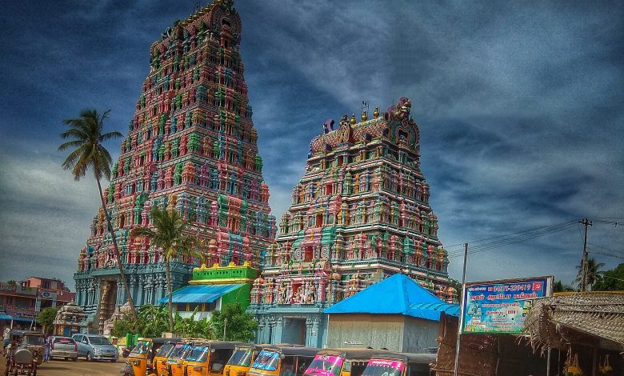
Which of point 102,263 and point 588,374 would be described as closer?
point 588,374

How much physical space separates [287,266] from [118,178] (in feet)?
100

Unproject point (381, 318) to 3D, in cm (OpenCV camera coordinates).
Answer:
(411, 772, 3934)

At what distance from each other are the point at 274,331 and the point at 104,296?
25392mm

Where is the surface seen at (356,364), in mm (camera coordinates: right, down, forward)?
(1523, 6050, 22734)

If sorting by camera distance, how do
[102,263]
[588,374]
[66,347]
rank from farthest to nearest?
[102,263], [66,347], [588,374]

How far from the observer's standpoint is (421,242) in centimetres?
5738

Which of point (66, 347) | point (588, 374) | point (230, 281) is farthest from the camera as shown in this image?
point (230, 281)

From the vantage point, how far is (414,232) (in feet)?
188

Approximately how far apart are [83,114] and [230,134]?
1785 centimetres

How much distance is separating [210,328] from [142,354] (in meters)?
21.9

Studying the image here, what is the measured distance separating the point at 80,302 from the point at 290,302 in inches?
1242

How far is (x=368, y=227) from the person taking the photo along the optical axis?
55.2m

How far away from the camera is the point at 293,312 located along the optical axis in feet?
172

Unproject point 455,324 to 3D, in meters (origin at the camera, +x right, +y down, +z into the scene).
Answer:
(5.10, 4.84, 23.53)

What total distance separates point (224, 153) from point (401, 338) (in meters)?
38.1

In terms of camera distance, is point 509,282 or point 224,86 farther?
point 224,86

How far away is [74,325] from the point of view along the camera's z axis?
6788 centimetres

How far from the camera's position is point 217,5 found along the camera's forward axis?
76.1 m

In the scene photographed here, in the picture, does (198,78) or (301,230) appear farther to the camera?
(198,78)

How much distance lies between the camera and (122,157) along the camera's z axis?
3054 inches

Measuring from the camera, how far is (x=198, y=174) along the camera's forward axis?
68562 mm

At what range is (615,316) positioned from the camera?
671 inches
